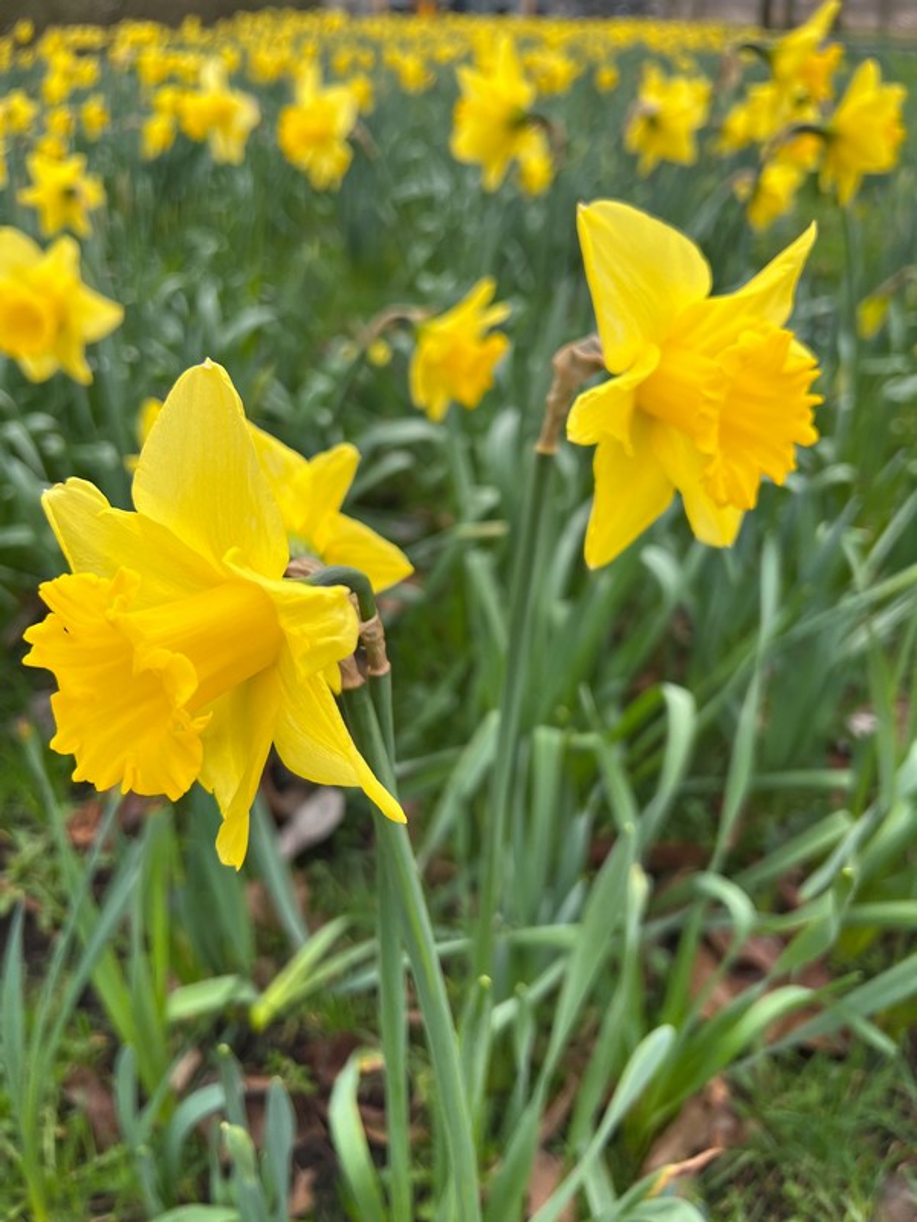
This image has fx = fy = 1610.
Input: camera to the dry brown leaf at x=697, y=1129 distance pls
(Unit: millimeters)
Output: 523 millimetres
